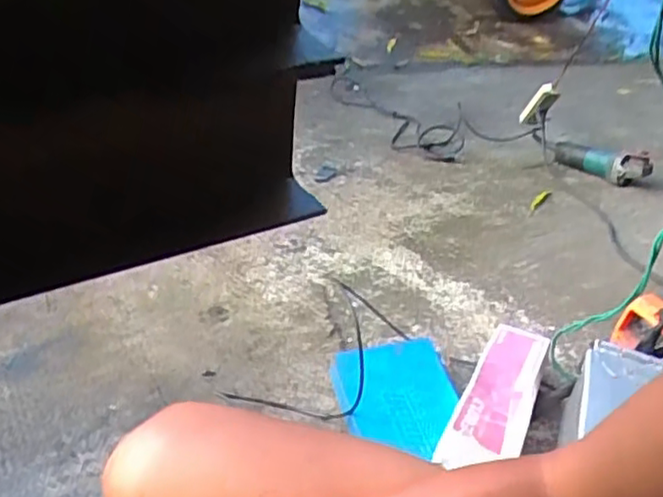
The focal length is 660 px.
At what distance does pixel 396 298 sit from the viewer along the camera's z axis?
1.122 m

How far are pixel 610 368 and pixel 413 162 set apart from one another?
955mm

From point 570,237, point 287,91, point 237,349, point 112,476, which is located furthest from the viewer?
point 570,237

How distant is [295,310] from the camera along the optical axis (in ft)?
3.568

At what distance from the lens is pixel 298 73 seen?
248 millimetres

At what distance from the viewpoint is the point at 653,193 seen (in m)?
1.553

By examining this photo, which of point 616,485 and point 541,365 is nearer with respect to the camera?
point 616,485

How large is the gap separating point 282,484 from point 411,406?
461mm

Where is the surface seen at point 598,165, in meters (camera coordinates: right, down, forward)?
(0.666, -0.208, 1.631)

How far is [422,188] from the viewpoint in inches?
60.87

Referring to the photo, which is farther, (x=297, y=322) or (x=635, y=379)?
(x=297, y=322)

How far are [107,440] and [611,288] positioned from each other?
874 millimetres

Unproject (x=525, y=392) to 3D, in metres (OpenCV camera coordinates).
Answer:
(0.258, 0.191, 0.871)

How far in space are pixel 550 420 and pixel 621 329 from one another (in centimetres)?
15.9

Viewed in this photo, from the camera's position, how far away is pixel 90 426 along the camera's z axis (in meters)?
0.858

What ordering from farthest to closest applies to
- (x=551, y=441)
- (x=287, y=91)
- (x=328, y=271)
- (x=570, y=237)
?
(x=570, y=237) > (x=328, y=271) > (x=551, y=441) > (x=287, y=91)

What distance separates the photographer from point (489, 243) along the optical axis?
1311 millimetres

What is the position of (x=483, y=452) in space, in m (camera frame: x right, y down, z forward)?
(0.177, 0.239, 0.768)

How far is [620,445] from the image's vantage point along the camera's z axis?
325 mm

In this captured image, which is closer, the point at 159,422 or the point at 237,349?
the point at 159,422

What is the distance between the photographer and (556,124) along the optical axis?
193.0 centimetres

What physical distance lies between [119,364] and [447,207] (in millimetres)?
780

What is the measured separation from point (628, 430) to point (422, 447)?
0.521 meters
